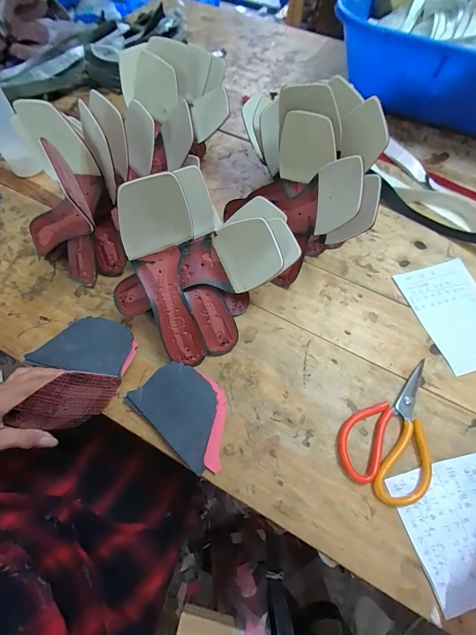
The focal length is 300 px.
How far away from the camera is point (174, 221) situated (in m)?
0.359

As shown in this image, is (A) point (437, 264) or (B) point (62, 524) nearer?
(B) point (62, 524)

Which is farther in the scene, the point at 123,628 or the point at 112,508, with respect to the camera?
the point at 112,508

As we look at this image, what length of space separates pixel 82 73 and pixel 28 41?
111.7 centimetres

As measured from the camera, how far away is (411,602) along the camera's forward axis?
31.0 cm

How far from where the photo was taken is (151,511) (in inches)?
17.57

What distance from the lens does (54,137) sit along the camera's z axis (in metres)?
0.376

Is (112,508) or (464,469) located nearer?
(464,469)

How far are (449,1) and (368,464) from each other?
1.054 meters

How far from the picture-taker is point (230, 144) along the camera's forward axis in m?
0.651

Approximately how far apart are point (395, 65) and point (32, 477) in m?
1.020

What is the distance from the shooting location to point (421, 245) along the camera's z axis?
21.41 inches

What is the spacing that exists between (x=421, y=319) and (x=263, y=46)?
947 mm

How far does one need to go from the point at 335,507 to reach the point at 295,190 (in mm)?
427

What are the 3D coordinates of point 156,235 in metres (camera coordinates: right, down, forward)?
(-0.100, -0.100, 0.370)

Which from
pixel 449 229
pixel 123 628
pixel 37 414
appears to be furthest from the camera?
pixel 449 229

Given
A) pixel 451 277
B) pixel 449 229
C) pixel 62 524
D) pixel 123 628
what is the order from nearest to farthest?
pixel 123 628
pixel 62 524
pixel 451 277
pixel 449 229

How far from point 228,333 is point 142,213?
0.612ft

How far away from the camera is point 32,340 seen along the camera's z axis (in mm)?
421

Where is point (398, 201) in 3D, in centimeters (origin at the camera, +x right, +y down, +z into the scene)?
(31.0, -22.4, 58.5)

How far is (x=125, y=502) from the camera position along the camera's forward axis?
454 mm

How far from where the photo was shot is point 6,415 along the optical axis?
0.329 meters

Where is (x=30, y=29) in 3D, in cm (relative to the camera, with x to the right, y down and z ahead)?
(-89.7, -124.5, 130.6)
